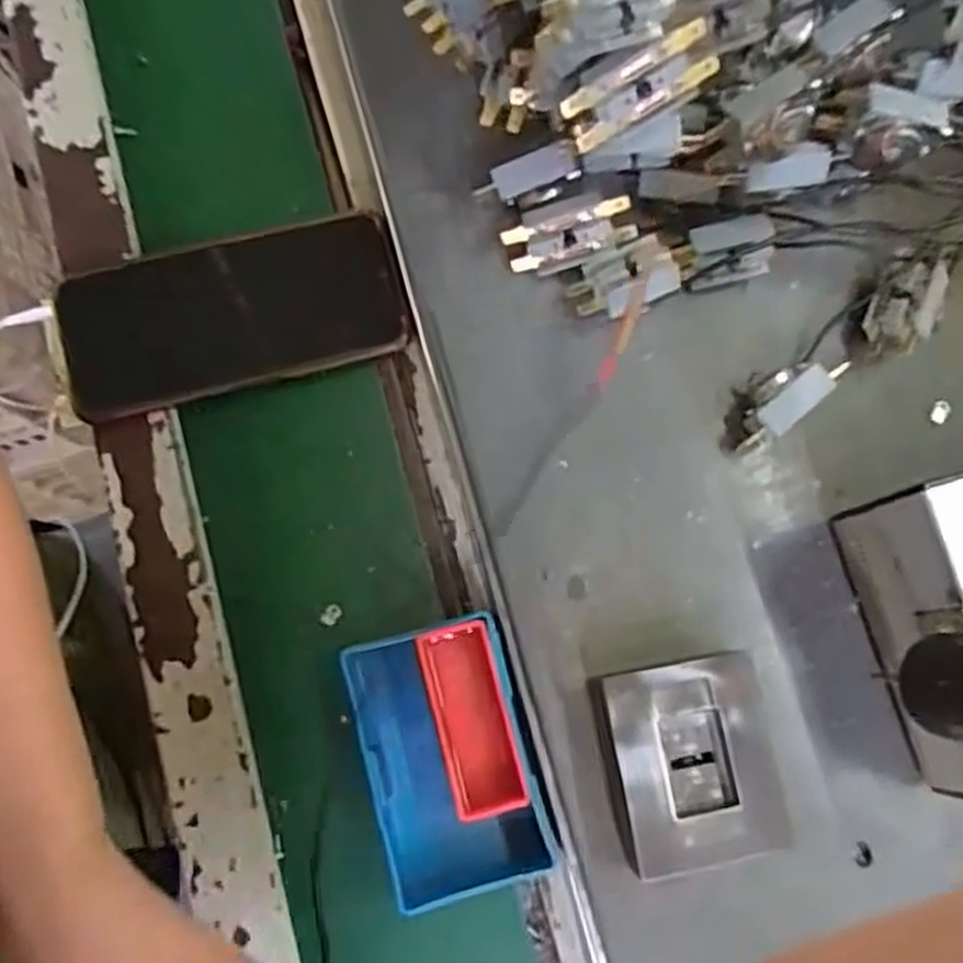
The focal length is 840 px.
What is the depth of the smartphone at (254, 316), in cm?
41.6
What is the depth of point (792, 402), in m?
0.381
